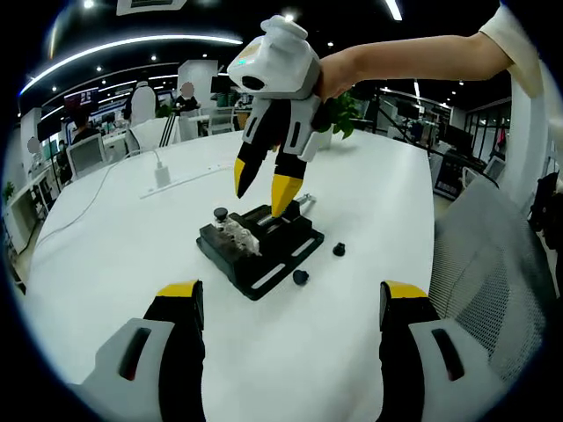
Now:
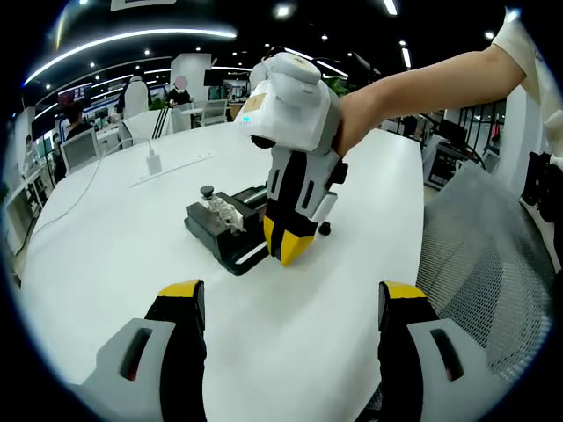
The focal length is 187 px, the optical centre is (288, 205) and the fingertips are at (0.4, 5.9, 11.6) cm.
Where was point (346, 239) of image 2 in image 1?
[355, 252]
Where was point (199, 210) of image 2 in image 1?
[213, 233]
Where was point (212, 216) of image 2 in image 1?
[227, 240]
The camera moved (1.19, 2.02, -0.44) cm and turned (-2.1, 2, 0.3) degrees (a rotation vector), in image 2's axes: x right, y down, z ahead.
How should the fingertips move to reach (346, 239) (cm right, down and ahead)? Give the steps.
Same point in image 1: (355, 252)
Lens distortion: too large to triangulate
Depth by eye ≈ 25.5 cm
Right of the camera ≈ 8.3 cm
Down from the camera ≈ 4.9 cm
From the fingertips = (right, down, depth) - fingertips = (8.3, 4.9, 25.5) - (0.4, 5.9, 11.6) = (7.9, -1.0, 13.9) cm
Between the fingers? no
